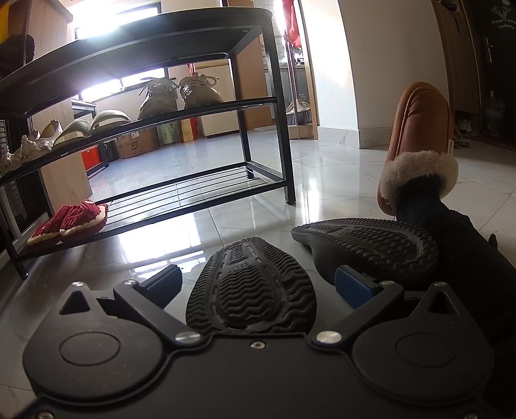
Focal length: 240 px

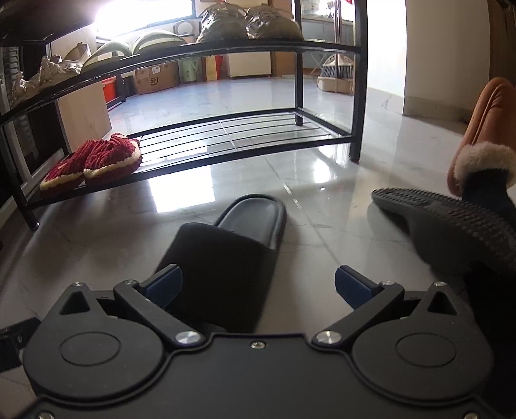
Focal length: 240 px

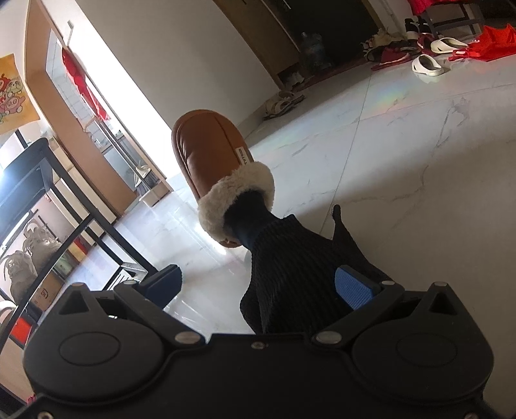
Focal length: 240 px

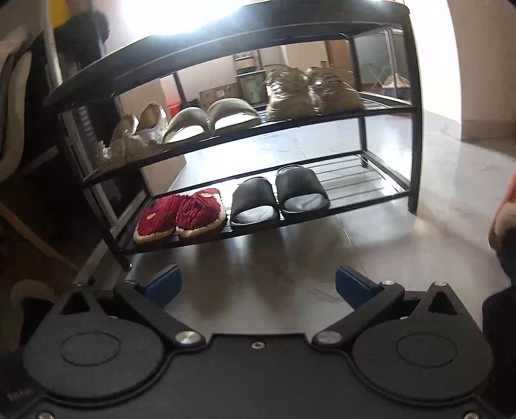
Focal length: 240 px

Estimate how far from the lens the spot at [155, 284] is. around 3.7 in
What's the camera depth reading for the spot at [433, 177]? around 24.0 in
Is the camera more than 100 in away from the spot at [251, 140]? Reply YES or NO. NO
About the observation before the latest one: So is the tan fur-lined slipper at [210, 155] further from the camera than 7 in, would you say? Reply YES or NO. YES
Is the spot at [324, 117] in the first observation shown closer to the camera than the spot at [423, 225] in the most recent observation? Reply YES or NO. NO
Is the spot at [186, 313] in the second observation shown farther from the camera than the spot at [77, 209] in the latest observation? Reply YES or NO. NO
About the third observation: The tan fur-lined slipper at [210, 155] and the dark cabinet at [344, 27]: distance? around 93.5 in
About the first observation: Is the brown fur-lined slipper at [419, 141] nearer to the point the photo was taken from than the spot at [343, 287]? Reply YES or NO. NO
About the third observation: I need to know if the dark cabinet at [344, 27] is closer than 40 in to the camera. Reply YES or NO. NO
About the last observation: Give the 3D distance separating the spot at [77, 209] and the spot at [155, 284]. around 31.1 in
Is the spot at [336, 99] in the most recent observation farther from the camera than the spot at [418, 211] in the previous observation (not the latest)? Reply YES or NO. YES
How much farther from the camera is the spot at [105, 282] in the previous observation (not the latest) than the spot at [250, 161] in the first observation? 5.3 in
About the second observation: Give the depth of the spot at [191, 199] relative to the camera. around 16.2 in
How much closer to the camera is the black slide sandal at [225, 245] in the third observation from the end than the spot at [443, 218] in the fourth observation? 9.3 in
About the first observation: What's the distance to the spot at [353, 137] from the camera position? around 43.0 in
